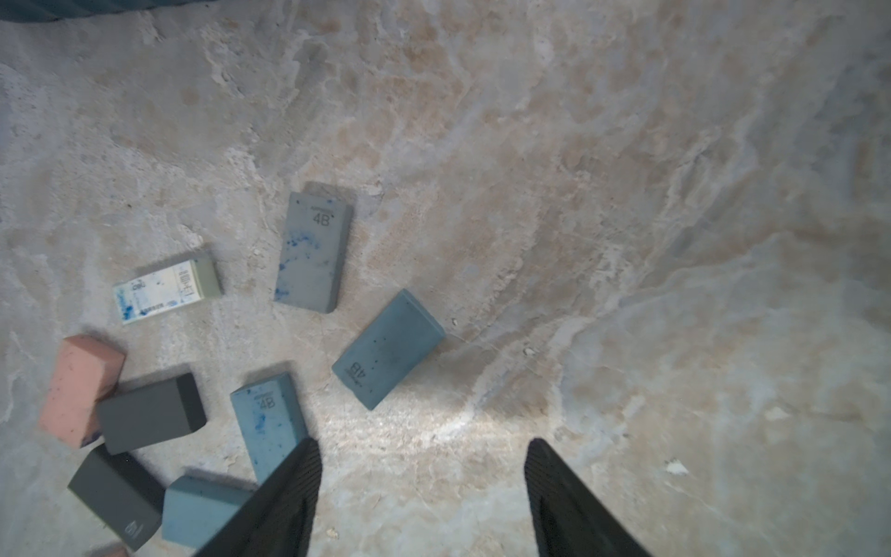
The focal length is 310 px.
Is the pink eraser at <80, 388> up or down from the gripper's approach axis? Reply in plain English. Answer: In gripper coordinates, the vertical direction toward the pink eraser at <80, 388> is down.
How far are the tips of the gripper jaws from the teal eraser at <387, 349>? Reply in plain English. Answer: Distance from the claw tips to the teal eraser at <387, 349> is estimated at 4 cm.
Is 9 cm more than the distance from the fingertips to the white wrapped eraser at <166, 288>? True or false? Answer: False.
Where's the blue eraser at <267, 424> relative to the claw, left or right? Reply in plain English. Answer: The blue eraser at <267, 424> lies to the gripper's left.
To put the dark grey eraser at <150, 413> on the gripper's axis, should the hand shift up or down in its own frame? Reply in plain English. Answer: In gripper coordinates, pointing straight at the dark grey eraser at <150, 413> requires the gripper to move down.
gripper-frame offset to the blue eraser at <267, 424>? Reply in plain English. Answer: In the gripper's own frame, the offset from the fingertips to the blue eraser at <267, 424> is 7 cm to the left, 3 cm down and 3 cm forward.
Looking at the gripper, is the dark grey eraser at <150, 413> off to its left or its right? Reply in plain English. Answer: Relative to the gripper, the dark grey eraser at <150, 413> is on the left.
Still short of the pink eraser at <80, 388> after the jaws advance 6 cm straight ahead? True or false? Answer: False.
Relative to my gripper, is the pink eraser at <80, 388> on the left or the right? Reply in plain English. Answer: Aligning the TCP with the pink eraser at <80, 388> requires a shift to the left.
